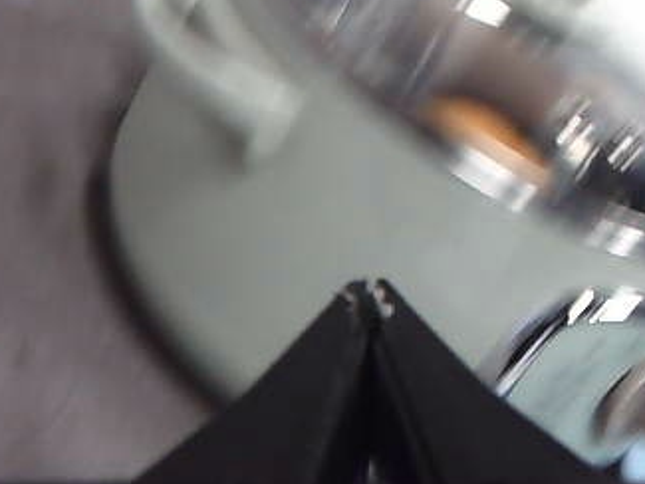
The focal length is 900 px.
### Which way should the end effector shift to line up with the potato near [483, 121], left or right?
right

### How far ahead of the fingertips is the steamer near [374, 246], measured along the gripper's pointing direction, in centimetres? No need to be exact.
12 cm more.

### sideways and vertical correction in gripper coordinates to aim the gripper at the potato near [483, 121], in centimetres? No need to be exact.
Move the gripper 5 cm right and 6 cm down.

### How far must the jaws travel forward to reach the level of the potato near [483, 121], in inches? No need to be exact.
Looks like 10 in.

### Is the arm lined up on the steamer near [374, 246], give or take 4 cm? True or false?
false

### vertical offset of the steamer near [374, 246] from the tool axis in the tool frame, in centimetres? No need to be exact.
You'd move 6 cm down.

